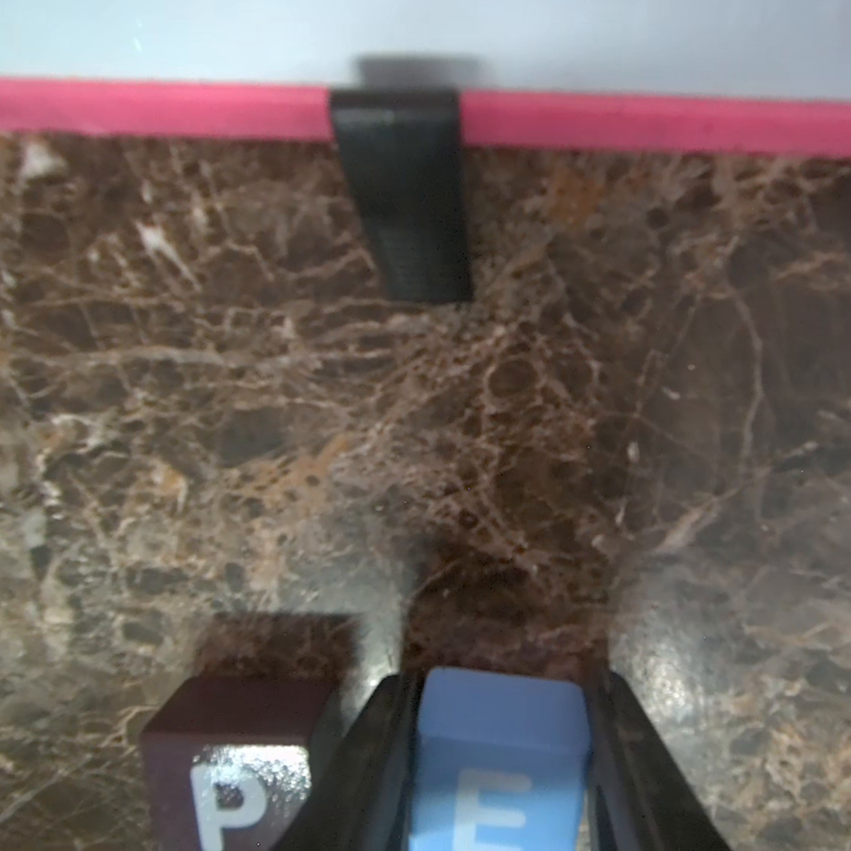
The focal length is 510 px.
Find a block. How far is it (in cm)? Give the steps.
Pixel: (504, 740)
Opposite edges: (417, 758), (586, 770)
Size in the image = sqrt((586 - 417)^2 + (770 - 758)^2) = 169 px
Physical size: about 2.7 cm
Distance from the camera = focal length * physical size / size in the image = 510 * 2.7 / 169 = 8.1 cm
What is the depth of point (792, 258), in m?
0.08
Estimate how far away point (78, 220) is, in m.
0.08
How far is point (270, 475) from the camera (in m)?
0.09
